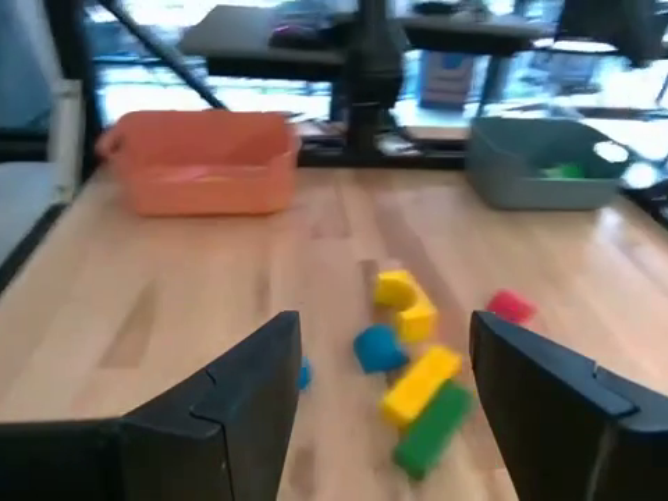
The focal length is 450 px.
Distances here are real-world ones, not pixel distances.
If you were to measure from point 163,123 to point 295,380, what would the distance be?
53.1 cm

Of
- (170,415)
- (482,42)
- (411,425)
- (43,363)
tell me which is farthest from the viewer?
(482,42)

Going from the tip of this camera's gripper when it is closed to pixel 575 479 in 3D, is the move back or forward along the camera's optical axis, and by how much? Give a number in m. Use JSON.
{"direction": "back", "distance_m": 0.044}

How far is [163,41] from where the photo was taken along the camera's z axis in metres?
0.549

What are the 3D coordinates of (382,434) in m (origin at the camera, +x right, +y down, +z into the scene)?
(0.033, 0.125, 0.305)

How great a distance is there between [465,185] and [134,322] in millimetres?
454

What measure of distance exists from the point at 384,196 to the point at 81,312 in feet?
1.191

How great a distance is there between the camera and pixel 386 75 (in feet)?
1.865

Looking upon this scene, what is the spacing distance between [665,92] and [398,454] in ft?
13.755

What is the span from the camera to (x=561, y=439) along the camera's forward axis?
0.222 feet

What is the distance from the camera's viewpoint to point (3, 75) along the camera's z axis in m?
2.523

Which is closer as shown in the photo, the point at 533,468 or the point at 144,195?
the point at 533,468

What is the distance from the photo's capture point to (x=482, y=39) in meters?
0.928

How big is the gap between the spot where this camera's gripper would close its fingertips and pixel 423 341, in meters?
0.282

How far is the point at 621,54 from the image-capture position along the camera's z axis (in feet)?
1.158

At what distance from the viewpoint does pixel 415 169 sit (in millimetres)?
660

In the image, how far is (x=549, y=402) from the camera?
2.78 inches

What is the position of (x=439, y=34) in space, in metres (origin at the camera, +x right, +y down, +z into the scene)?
(0.218, -0.449, 0.930)

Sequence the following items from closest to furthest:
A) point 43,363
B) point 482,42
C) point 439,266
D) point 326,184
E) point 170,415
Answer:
point 170,415, point 43,363, point 439,266, point 326,184, point 482,42

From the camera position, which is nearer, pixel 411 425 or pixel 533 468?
pixel 533 468

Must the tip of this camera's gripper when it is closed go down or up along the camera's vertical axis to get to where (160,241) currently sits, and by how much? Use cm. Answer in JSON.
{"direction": "up", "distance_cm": 2.8}

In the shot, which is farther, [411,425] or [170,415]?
[411,425]

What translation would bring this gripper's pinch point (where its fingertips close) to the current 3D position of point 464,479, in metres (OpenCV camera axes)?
(0.068, 0.125, 0.172)

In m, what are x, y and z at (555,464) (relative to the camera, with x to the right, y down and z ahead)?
(0.035, 0.034, 0.070)

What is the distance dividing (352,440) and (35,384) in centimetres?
22.5

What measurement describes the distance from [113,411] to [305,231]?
26.4 centimetres

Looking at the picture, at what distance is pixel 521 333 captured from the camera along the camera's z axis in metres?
0.090
